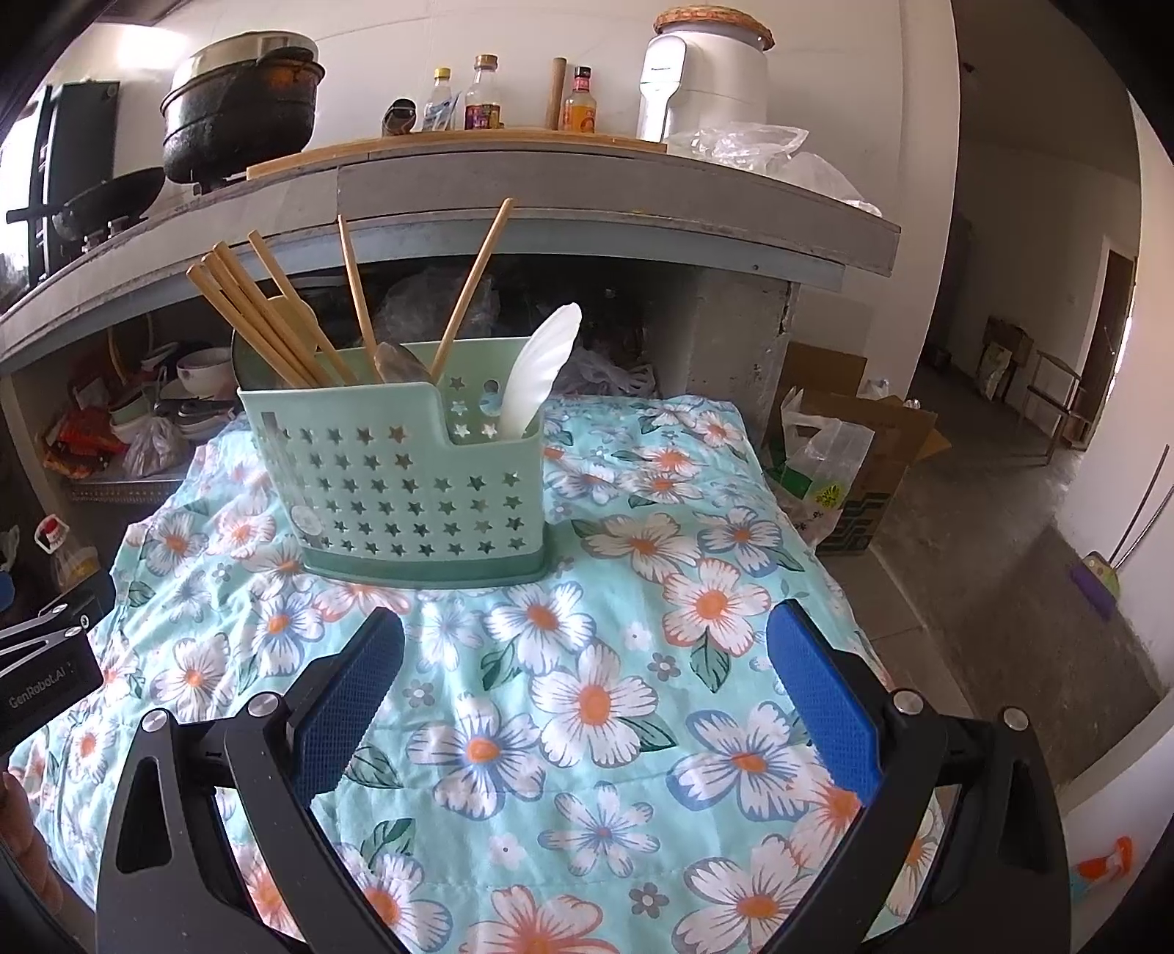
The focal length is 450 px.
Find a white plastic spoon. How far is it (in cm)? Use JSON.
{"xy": [540, 368], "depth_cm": 20.9}
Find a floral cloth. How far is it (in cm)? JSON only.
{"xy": [624, 697], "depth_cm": 21.5}
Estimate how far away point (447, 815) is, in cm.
16.5
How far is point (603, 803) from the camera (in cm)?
17.5
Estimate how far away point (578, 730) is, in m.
0.203
